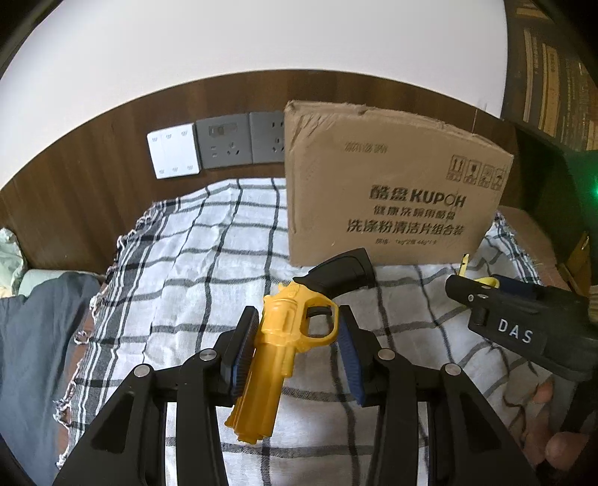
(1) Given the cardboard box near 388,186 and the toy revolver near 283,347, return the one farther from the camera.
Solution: cardboard box
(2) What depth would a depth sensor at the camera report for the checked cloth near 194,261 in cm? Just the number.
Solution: 23.2
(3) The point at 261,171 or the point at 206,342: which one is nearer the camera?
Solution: point at 206,342
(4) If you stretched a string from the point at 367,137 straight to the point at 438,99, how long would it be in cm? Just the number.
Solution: 28.7
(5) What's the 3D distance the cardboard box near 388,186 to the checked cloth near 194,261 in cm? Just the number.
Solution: 20.4
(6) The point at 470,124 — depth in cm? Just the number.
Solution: 28.9
